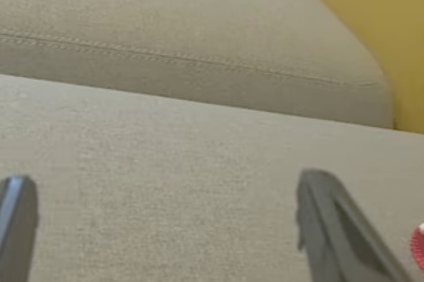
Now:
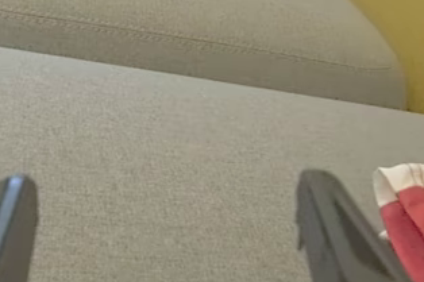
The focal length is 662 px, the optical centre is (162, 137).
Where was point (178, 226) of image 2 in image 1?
[161, 265]
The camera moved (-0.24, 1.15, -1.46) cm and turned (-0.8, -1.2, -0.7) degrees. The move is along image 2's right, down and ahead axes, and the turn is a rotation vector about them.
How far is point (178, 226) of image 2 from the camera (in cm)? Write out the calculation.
In image 1: (161, 265)
Lens distortion: small
Corrected for the turn = (161, 265) rotated by (0.8, 1.2, 0.7) degrees = (173, 256)
Shift in y = 256 - 226 = 30 px
Pixels from centre = 256 - 137 = 119 px
Depth = (focal length * move down - pixels from centre * move ahead) / shift = (662 * 1.15 - 119 * (-1.46)) / 30 = (761.3 - (-173.74)) / 30 = 935.04 / 30 = 31.2 cm
